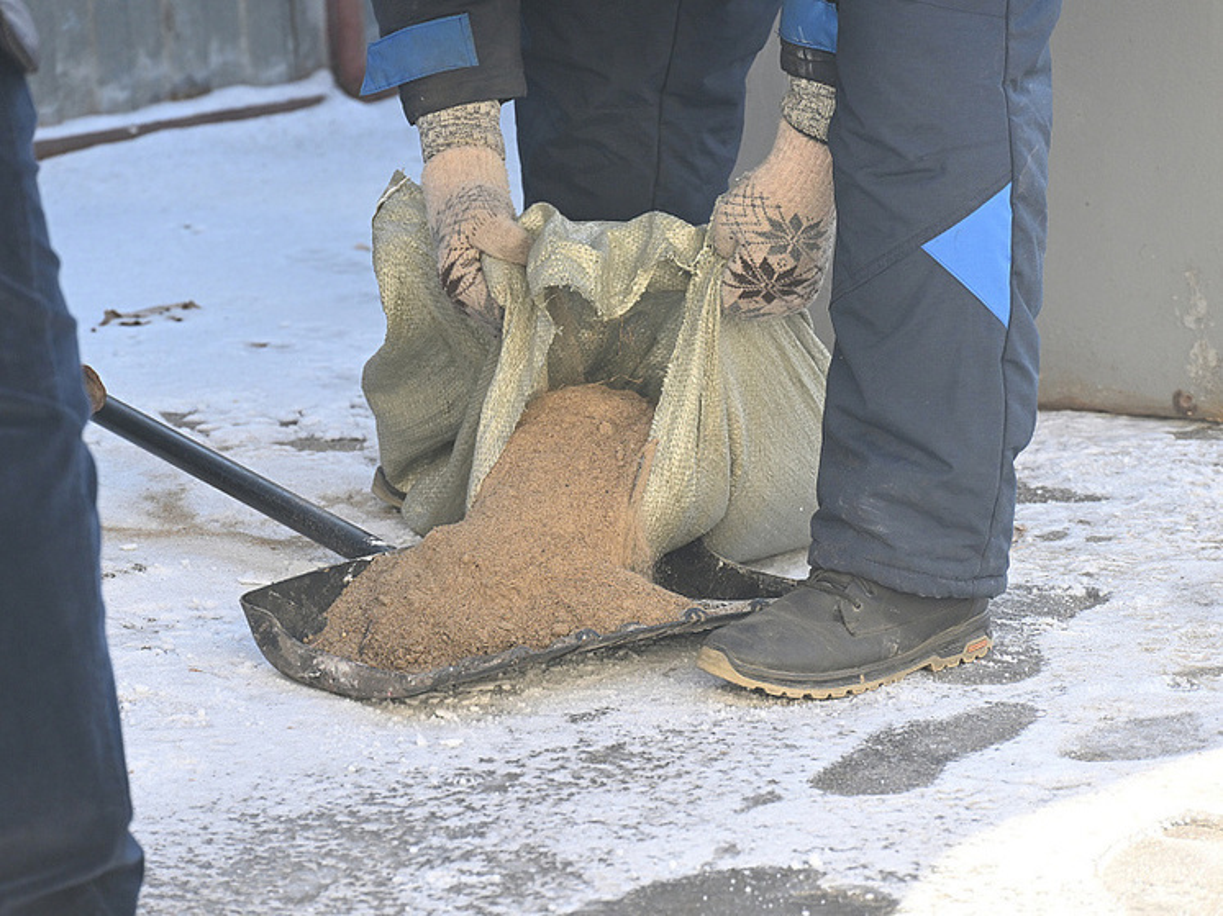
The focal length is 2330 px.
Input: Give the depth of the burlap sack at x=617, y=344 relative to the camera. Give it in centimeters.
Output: Around 262.8cm
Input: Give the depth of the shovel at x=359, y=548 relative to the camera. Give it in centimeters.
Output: Around 249.1cm
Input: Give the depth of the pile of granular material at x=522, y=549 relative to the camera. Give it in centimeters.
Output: Around 233.2cm
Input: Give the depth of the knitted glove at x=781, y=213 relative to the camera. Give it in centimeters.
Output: Around 235.5cm
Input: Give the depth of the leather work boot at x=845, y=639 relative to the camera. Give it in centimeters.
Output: Around 223.3cm
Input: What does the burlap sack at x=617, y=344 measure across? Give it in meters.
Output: Around 0.497m
